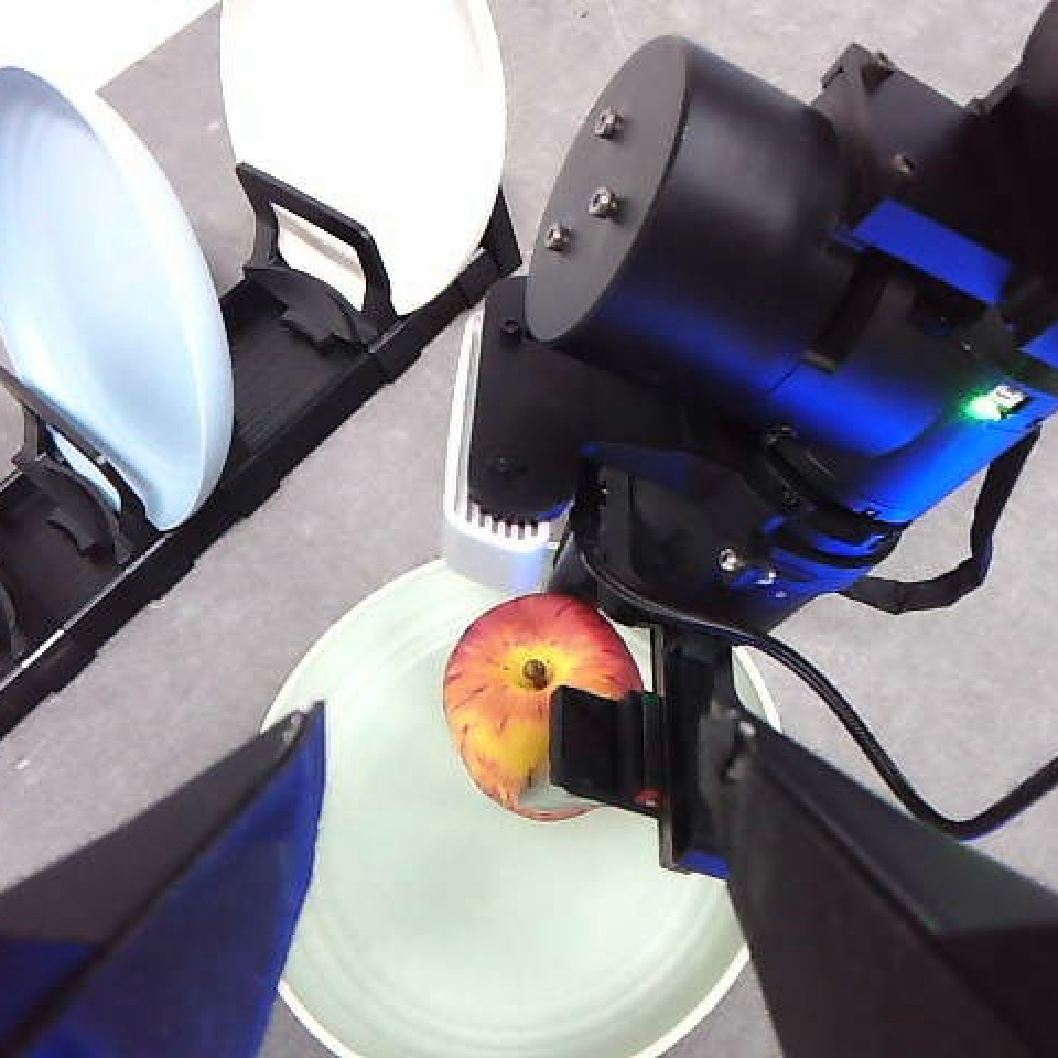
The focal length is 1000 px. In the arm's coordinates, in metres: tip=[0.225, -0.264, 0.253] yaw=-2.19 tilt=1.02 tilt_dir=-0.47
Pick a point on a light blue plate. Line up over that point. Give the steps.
Light blue plate: at (106, 289)
Going straight down, the gripper lands: below the picture
Error right in the picture ≈ -0.220 m
Error up in the picture ≈ 0.302 m
Picture right, in the arm's axes = (cos(yaw), sin(yaw)) = (cos(-2.19), sin(-2.19)) = (-0.580, -0.814)
Picture up, in the arm's axes = (-sin(yaw), cos(yaw)) = (0.814, -0.580)
Move = error right × picture right + error up × picture up = -0.220 × (-0.580, -0.814) + 0.302 × (0.814, -0.580) = (0.373, 0.004) m
New position = tip + move = (0.225, -0.264) + (0.373, 0.004) = (0.598, -0.260) m
Length of the move = √(0.373² + 0.004²) = 0.373 m
Lined up already (within 0.02 m)? 0.373 ≥ 0.02, so no
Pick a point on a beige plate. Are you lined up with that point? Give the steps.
Beige plate: at (358, 113)
Going straight down, the gripper lands: below the picture
Error right in the picture ≈ -0.112 m
Error up in the picture ≈ 0.409 m
Picture right, in the arm's axes = (cos(yaw), sin(yaw)) = (cos(-2.19), sin(-2.19)) = (-0.580, -0.814)
Picture up, in the arm's axes = (-sin(yaw), cos(yaw)) = (0.814, -0.580)
Move = error right × picture right + error up × picture up = -0.112 × (-0.580, -0.814) + 0.409 × (0.814, -0.580) = (0.398, -0.146) m
New position = tip + move = (0.225, -0.264) + (0.398, -0.146) = (0.623, -0.410) m
Length of the move = √(0.398² + (-0.146)²) = 0.424 m
Lined up (within 0.02 m)? 0.424 ≥ 0.02, so no
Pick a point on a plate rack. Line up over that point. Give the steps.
Plate rack: at (62, 598)
Going straight down, the gripper lands: below the picture
Error right in the picture ≈ -0.267 m
Error up in the picture ≈ 0.197 m
Picture right, in the arm's axes = (cos(yaw), sin(yaw)) = (cos(-2.19), sin(-2.19)) = (-0.580, -0.814)
Picture up, in the arm's axes = (-sin(yaw), cos(yaw)) = (0.814, -0.580)
Move = error right × picture right + error up × picture up = -0.267 × (-0.580, -0.814) + 0.197 × (0.814, -0.580) = (0.315, 0.103) m
New position = tip + move = (0.225, -0.264) + (0.315, 0.103) = (0.540, -0.161) m
Length of the move = √(0.315² + 0.103²) = 0.331 m
Lined up already (within 0.02 m)? 0.331 ≥ 0.02, so no
